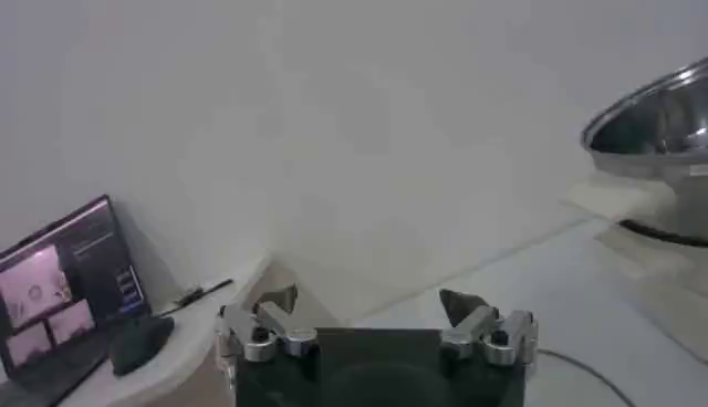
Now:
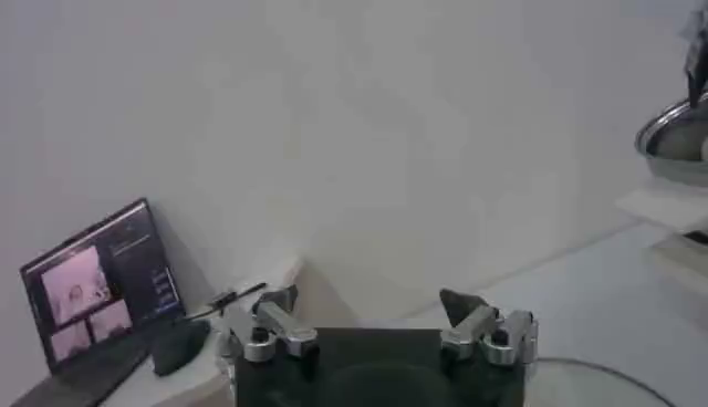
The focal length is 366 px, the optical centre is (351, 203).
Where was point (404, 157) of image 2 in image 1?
[371, 153]
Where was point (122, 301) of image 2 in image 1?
[84, 301]
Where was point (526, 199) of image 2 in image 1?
[490, 194]
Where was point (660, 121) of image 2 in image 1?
[606, 117]
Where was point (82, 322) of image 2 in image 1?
[41, 324]
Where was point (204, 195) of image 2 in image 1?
[169, 191]
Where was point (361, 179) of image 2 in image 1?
[329, 175]
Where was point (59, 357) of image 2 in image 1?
[16, 361]
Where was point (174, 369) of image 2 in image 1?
[132, 369]
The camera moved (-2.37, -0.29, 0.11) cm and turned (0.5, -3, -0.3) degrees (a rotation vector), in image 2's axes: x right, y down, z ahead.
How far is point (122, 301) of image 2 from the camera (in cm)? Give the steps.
Same point in image 1: (84, 301)
Lens distortion: small
With the camera's turn undone = (84, 301) rotated by (-0.5, 3, 0.3) degrees = (111, 300)
Shift in x = 111 − 122 = -11 px
Pixels from centre = 111 − 351 = -240 px
Depth = (focal length × move right − pixels from centre × move ahead) ÷ shift = (366 × (-2.37) − (-240) × 0.11) ÷ (-11) = (-867.42 − (-26.4)) ÷ (-11) = -841.02 ÷ (-11) = 76.5 cm
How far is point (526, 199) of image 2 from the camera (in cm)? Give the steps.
Same point in image 1: (490, 194)
Lens distortion: small
With the camera's turn undone = (490, 194) rotated by (-0.5, 3, 0.3) degrees = (512, 198)
Shift in x = 512 − 526 = -14 px
Pixels from centre = 512 − 351 = 161 px
Depth = (focal length × move right − pixels from centre × move ahead) ÷ shift = (366 × (-2.37) − 161 × 0.11) ÷ (-14) = (-867.42 − 17.71) ÷ (-14) = -885.13 ÷ (-14) = 63.2 cm
